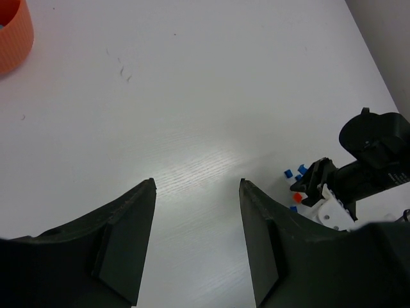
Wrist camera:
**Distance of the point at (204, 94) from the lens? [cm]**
48.4

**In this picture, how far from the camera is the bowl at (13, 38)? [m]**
0.306

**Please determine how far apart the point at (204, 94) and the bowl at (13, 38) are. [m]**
0.294

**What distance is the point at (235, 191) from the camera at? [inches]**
17.9

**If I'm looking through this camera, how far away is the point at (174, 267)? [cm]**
38.0

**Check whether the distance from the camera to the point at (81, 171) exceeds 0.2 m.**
yes

